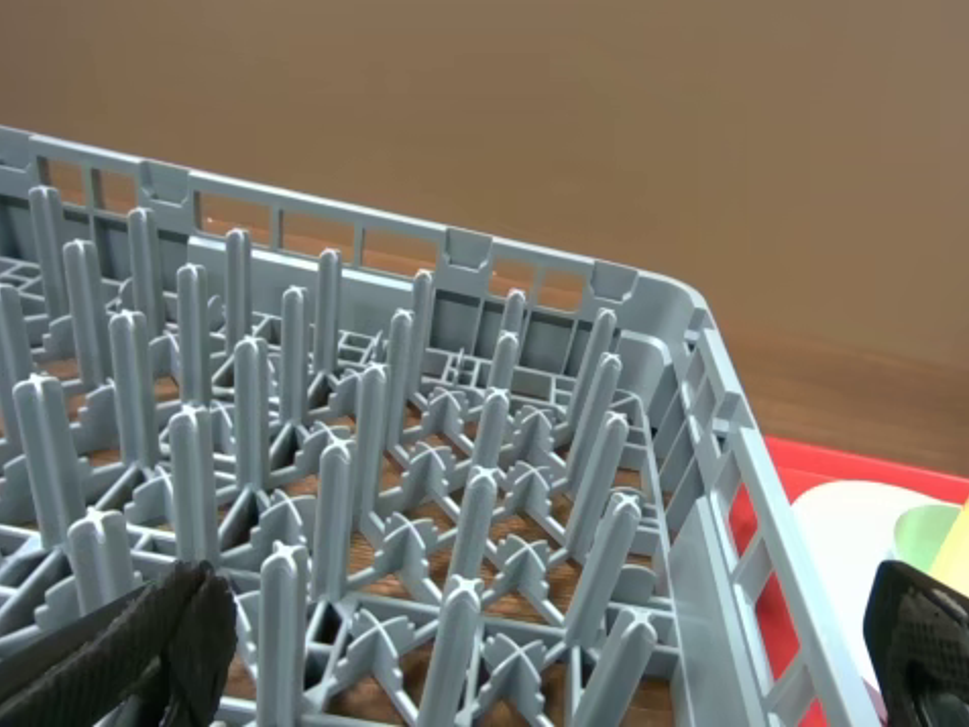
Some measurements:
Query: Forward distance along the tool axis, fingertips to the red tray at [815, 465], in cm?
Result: 29.2
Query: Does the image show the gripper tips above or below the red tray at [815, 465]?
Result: below
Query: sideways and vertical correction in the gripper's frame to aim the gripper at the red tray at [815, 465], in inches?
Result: right: 6.9 / down: 7.1
